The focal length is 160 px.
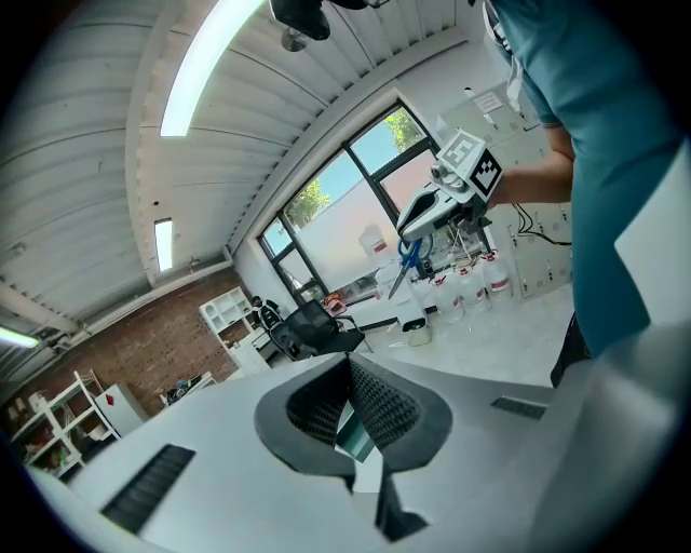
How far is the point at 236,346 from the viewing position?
3.013m

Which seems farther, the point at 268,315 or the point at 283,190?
the point at 268,315

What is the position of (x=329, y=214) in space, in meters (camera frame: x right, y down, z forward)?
(-0.246, -0.964, 2.518)

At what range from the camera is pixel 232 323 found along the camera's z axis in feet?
10.055

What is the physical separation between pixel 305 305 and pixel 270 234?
215.3 cm

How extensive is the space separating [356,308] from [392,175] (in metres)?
2.082

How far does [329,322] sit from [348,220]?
151.1 cm

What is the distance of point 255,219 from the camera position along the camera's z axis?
281.5 centimetres

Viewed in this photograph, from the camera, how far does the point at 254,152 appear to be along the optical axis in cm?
159.1

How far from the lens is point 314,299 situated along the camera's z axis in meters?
2.035

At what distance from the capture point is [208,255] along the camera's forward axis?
10.246 feet

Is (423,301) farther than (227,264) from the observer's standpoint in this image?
No

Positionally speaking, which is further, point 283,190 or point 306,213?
point 306,213

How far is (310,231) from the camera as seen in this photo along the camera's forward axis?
110.26 inches

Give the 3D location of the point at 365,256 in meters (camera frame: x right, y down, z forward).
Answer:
(0.319, -0.283, 2.539)

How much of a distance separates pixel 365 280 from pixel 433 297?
4.159 ft

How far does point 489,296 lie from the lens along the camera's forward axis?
1.446m

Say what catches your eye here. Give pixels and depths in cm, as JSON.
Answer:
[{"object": "scissors", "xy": [406, 259], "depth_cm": 29.9}]
